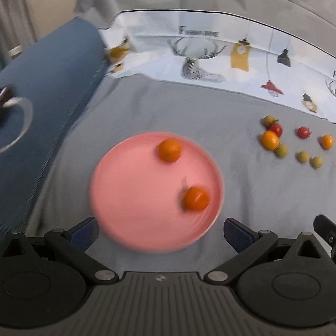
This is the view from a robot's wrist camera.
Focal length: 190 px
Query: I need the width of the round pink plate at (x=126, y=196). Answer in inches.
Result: approx. 7.8 in
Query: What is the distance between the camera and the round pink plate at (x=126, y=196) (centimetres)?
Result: approx. 28.7 cm
